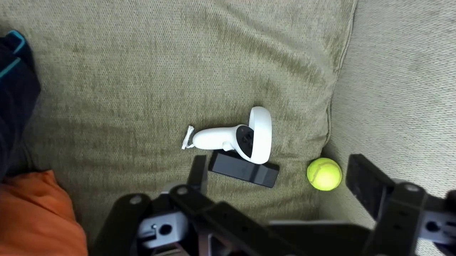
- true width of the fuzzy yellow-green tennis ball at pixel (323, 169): 6.0 cm
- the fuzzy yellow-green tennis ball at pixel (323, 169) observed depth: 48.1 cm
